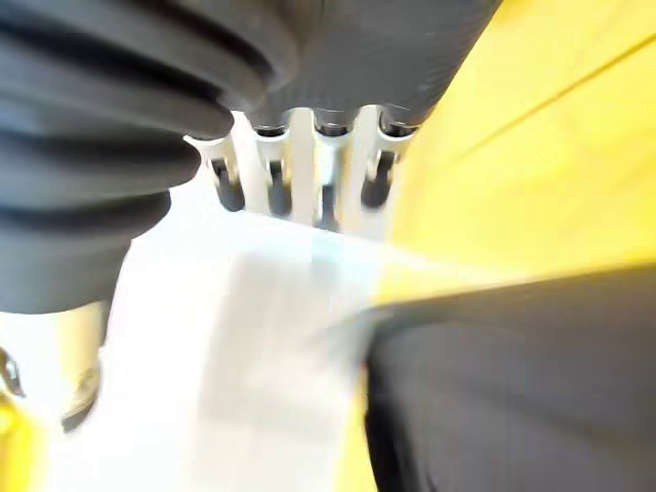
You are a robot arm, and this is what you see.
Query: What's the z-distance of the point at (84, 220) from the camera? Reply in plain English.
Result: 74 millimeters.
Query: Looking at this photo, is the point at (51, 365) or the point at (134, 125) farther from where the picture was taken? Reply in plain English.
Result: I think the point at (51, 365).
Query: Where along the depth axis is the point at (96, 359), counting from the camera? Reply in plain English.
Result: That's 145 millimeters.
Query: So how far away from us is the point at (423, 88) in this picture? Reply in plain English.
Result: I'd say 78 millimeters.
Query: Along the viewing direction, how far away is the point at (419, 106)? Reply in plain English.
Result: Roughly 85 millimeters from the viewpoint.
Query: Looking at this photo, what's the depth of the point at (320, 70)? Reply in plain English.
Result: 72 millimeters or so.
